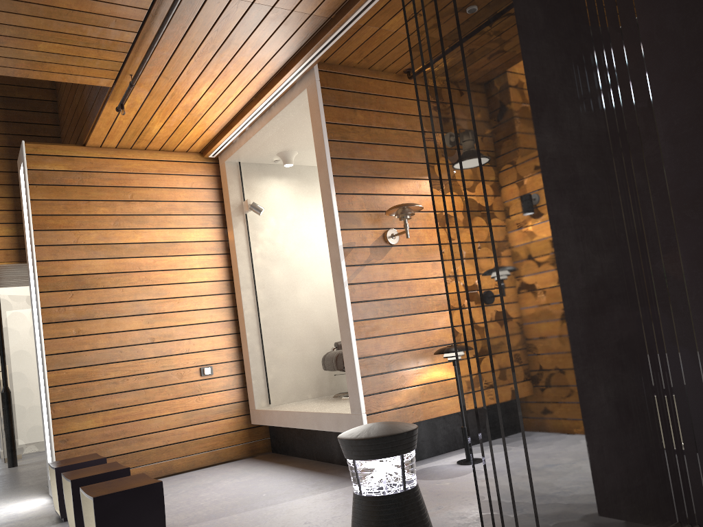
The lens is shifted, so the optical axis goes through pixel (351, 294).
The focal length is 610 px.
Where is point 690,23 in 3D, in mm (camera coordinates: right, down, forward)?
(1323, -1054, 2370)

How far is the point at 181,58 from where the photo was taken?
165 inches

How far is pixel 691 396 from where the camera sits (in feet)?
7.08

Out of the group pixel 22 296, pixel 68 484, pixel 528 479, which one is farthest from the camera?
pixel 22 296

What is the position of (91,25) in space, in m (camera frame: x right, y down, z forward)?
(-1.56, -1.61, 3.65)

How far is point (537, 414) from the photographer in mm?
1731

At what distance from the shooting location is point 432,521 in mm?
3143

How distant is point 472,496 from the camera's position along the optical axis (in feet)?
11.5

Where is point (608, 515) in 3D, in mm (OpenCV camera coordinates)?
(774, 668, 1832)

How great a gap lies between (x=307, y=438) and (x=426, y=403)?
4.34ft

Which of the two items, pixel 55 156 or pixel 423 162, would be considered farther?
pixel 55 156

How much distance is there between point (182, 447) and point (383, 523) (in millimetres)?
4128

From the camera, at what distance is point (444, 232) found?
1.94 m

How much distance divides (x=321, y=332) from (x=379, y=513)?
4.48 meters

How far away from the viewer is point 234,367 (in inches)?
235

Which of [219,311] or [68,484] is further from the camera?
[219,311]

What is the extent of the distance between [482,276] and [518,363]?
0.28 metres

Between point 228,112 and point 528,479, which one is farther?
point 228,112

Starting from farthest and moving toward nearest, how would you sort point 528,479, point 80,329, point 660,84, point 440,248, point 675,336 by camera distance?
point 80,329, point 660,84, point 675,336, point 440,248, point 528,479

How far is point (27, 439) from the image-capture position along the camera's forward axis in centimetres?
858

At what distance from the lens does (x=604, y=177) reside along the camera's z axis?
81.4 inches

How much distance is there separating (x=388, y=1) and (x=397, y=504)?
3157mm

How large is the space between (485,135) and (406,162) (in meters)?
3.13
